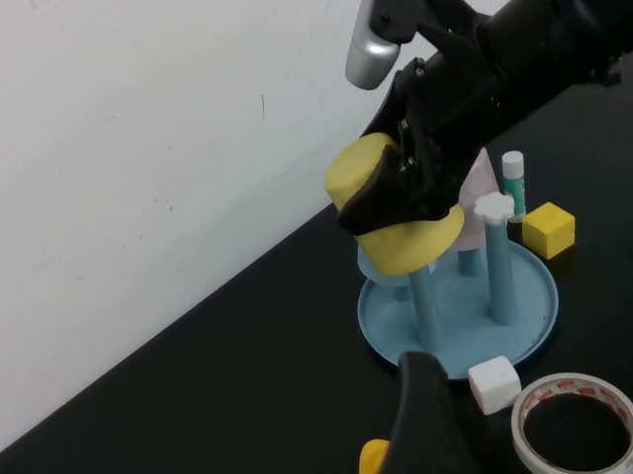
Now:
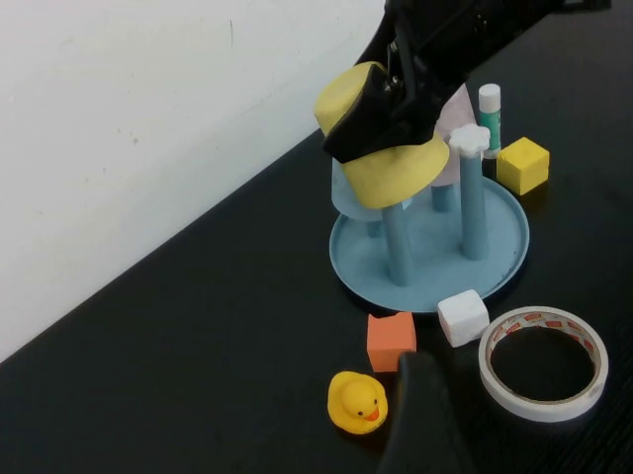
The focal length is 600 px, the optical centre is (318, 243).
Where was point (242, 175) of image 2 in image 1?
[271, 239]
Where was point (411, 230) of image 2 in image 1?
[439, 294]
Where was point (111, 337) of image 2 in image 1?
[143, 401]
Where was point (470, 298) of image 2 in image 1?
[501, 364]
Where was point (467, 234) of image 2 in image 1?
[495, 299]
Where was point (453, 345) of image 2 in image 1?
[485, 412]
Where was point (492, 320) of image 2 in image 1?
[523, 387]
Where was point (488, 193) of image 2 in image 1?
[515, 257]
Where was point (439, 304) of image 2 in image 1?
[470, 370]
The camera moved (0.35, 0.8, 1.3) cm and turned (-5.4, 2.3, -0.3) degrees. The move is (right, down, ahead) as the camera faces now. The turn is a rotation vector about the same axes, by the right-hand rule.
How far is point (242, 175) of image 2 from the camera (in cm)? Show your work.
In image 1: (271, 239)
Lens distortion: small
With the camera's turn undone = (271, 239) rotated by (5.4, -2.3, 0.3) degrees = (247, 182)
Disparity in y = 182 − 175 = 7 px, too small to triangulate
Depth by eye ≈ 75.1 cm
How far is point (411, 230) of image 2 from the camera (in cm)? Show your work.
In image 1: (439, 294)
Lens distortion: small
With the camera's turn undone = (439, 294) rotated by (5.4, -2.3, 0.3) degrees = (414, 238)
Disparity in y = 238 − 230 = 8 px, too small to triangulate
Depth by eye ≈ 63.1 cm
